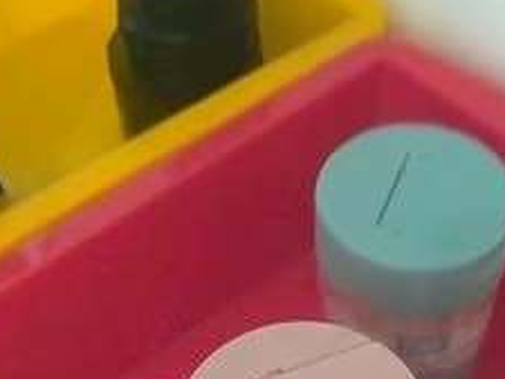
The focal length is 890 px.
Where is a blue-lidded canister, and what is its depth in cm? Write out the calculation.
Pixel: (414, 198)
Edge pixels: (317, 221), (501, 274)
Size in pixels = sqrt((501 - 317)^2 + (274 - 221)^2) = 191 px
Real size ≈ 4.6 cm
Depth = focal length * real size / size in pixels = 890 * 4.6 / 191 = 21.4 cm
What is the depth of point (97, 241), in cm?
23.8
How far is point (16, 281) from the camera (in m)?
0.227
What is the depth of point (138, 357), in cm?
27.9
